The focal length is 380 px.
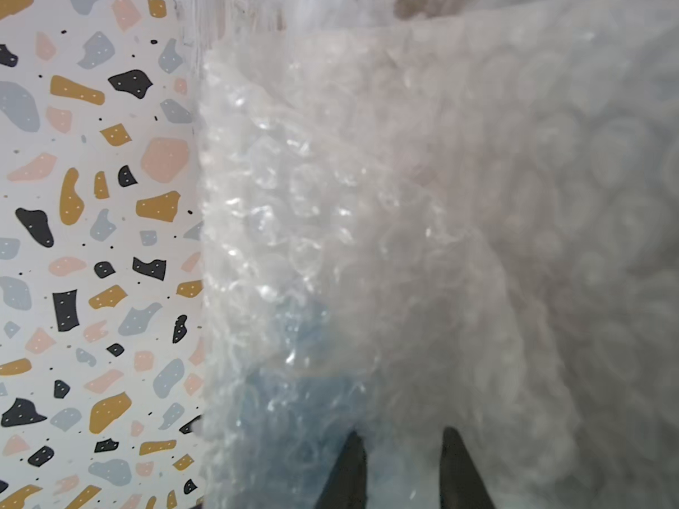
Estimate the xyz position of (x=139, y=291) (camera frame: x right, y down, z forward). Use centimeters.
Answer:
(-27.7, 4.7, 59.9)

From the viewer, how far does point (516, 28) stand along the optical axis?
7.1cm

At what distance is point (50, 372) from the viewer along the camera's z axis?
0.586m

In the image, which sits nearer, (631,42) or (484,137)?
(631,42)

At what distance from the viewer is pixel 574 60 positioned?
0.061m

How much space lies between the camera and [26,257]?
537 millimetres

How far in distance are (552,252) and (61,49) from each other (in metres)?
0.591

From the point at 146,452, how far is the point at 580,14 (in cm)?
77.7

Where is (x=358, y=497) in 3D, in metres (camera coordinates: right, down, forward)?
(0.004, 0.045, 0.078)

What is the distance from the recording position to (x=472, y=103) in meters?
0.085

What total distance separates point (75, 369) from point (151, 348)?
88 mm

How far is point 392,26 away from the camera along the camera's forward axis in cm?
10.7

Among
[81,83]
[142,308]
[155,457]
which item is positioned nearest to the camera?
[81,83]

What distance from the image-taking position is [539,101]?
2.71 inches

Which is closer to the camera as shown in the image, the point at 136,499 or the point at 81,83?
the point at 81,83

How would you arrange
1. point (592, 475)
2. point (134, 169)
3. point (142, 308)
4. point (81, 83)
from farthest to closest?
point (142, 308), point (134, 169), point (81, 83), point (592, 475)

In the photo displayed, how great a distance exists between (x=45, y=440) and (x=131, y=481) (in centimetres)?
14.1

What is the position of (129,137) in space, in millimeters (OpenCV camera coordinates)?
(-265, -143, 538)

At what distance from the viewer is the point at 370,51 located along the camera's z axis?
119 millimetres

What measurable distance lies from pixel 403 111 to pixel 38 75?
21.30 inches

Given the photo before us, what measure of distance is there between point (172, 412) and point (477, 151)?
0.704 meters

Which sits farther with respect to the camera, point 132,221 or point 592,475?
point 132,221

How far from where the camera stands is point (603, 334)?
6.5 centimetres
